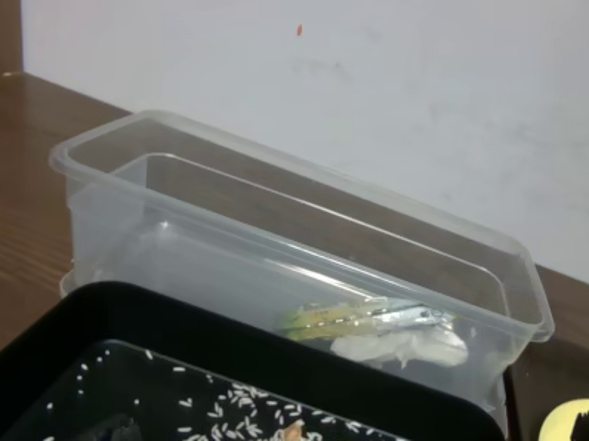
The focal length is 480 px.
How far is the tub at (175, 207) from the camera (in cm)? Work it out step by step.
True span ≈ 29.4 cm
Opposite edges: (67, 183), (550, 333)
Span in the image = √((550 − 67)² + (333 − 183)²) = 506 px
Depth = focal length × true span / span in the image = 480 × 29.4 / 506 = 27.9 cm
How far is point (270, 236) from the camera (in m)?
0.272
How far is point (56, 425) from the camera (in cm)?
24.4
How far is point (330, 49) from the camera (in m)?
0.540
